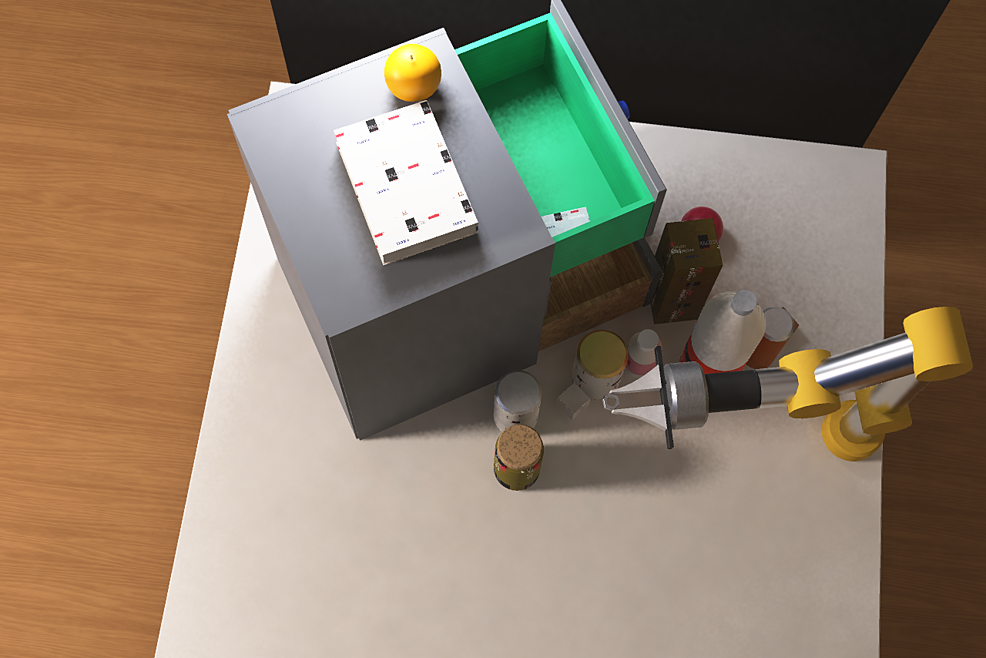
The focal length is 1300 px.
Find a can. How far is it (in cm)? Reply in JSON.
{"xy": [517, 400], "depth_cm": 182.1}
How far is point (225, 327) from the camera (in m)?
1.980
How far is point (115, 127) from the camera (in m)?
2.797
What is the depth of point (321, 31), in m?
2.168
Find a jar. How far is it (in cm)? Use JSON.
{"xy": [518, 457], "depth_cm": 178.3}
